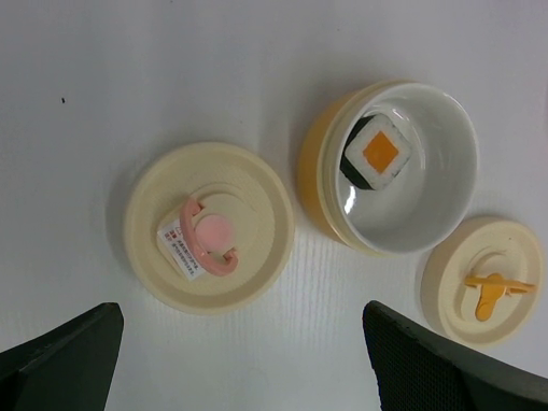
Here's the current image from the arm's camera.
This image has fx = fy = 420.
If the sushi roll were slid left in the camera's view with the gripper held still, would the two get closer? -> yes
Suppose the pink handle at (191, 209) was accidentally set down in the sushi roll's spot. To return it, should it go right or left in this view? -> left
